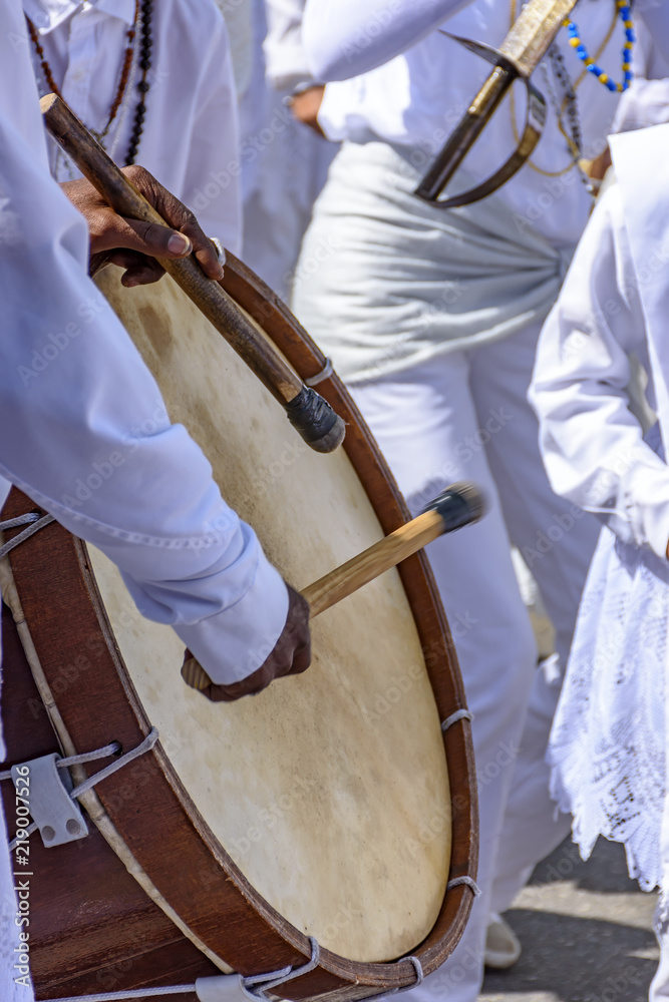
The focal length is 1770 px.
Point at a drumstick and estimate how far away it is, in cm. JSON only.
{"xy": [197, 284], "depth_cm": 132.9}
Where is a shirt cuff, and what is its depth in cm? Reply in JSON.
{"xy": [241, 629], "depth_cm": 120.1}
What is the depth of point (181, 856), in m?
1.238
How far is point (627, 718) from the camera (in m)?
1.794
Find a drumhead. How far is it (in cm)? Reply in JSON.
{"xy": [325, 724], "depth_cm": 144.8}
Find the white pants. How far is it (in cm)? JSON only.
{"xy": [486, 594], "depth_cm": 203.0}
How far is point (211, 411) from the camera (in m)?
1.451
